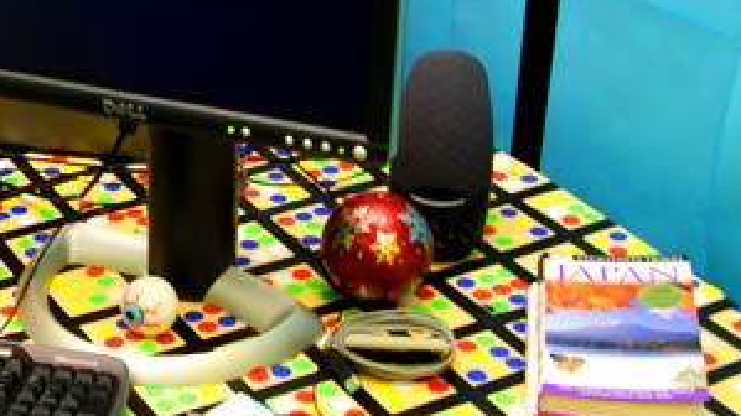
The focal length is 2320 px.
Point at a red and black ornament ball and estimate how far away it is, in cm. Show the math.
Position in the image: (375, 246)
Opposite edges: (320, 241), (429, 251)
Span in the image = √((429 − 320)² + (251 − 241)²) = 109 px
Physical span ≈ 10.0 cm
Distance = focal length × physical span / span in the image = 2320 × 10.0 / 109 = 212.8 cm
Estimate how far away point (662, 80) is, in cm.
243.1
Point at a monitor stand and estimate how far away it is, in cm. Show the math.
Position in the image: (182, 263)
Opposite edges: (70, 224), (320, 335)
Span in the image = √((320 − 70)² + (335 − 224)²) = 274 px
Physical span ≈ 25.3 cm
Distance = focal length × physical span / span in the image = 2320 × 25.3 / 274 = 214.2 cm
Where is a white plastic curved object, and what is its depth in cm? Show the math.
Position in the image: (224, 293)
Opposite edges: (23, 276), (313, 342)
Span in the image = √((313 − 23)² + (342 − 276)²) = 297 px
Physical span ≈ 27.4 cm
Distance = focal length × physical span / span in the image = 2320 × 27.4 / 297 = 214.0 cm
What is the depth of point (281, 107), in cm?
195.0
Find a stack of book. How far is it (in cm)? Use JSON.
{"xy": [615, 360], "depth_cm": 196.8}
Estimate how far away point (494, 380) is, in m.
2.054
